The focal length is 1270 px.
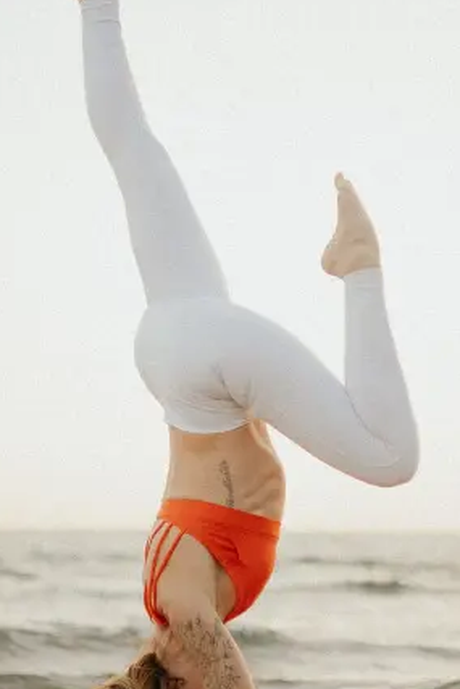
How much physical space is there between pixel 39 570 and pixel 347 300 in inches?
830

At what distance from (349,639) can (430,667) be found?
2574mm

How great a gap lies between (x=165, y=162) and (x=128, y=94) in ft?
0.78

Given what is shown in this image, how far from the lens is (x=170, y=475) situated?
3759 mm

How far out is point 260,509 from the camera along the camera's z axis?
12.1ft

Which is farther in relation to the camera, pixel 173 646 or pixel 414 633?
pixel 414 633

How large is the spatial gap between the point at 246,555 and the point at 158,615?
1.00ft

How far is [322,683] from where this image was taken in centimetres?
1095

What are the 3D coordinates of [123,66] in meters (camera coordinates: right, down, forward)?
(-0.32, -0.82, 3.86)

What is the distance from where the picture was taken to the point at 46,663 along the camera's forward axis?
11775 millimetres

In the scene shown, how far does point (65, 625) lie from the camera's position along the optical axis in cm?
1496

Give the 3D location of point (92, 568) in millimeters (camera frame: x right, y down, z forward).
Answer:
(-2699, 4425, 24839)

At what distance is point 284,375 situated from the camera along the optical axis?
3439 millimetres

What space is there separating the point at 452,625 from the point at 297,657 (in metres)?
4.30

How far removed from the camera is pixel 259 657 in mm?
12648

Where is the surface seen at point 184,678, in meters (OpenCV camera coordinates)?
(-0.13, 0.94, 3.52)

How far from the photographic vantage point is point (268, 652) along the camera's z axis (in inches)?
514

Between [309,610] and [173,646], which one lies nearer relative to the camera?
[173,646]

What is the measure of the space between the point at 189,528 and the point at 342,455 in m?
0.51

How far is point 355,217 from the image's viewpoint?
365 cm
